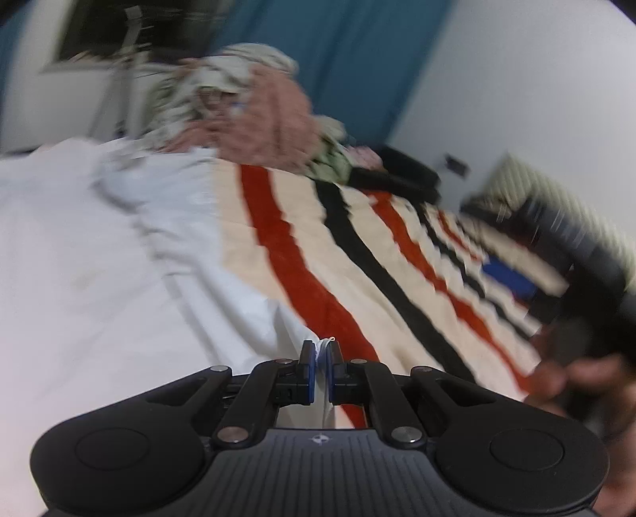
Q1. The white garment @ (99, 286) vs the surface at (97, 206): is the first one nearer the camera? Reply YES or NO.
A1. YES

